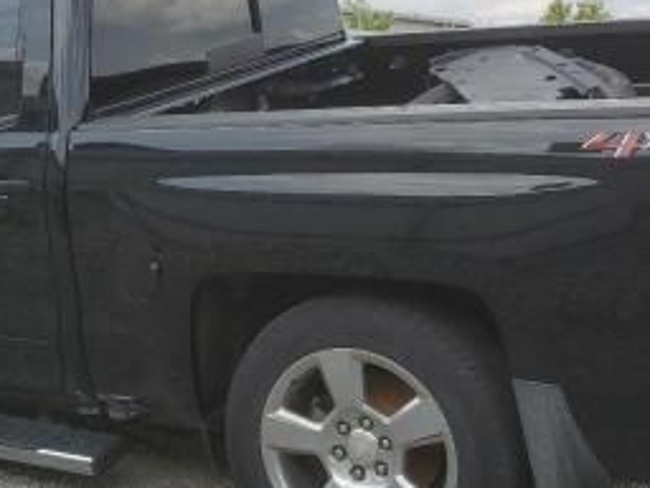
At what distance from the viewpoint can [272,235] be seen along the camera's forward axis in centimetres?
340

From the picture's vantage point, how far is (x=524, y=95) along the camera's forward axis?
430cm

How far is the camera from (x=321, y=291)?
3.51m

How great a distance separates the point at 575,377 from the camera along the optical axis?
10.2 ft

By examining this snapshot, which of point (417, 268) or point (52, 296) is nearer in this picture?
point (417, 268)

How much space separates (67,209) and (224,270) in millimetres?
550

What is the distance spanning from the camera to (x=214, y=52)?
4318 mm

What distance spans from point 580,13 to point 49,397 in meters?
27.4

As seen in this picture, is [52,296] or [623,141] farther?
[52,296]

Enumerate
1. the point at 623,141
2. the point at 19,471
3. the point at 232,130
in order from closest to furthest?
the point at 623,141 < the point at 232,130 < the point at 19,471

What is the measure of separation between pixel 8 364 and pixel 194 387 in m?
0.67

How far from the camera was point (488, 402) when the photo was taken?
3.21m

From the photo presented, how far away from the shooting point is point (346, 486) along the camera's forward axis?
3411 millimetres

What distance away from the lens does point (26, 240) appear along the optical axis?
12.5ft

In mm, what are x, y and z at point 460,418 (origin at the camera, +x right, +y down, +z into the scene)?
(333, 431, 3214)

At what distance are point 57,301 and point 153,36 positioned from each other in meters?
0.89

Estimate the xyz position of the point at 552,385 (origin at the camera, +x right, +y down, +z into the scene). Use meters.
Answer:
(0.54, 0.34, 3.14)

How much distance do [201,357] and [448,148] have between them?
101 cm

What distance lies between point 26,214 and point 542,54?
1.91 m

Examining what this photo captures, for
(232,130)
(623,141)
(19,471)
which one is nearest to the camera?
(623,141)

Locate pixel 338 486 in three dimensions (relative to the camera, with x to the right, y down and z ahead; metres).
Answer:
(0.04, 0.65, 3.42)

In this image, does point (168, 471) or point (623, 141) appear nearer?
point (623, 141)

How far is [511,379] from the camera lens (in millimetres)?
3220
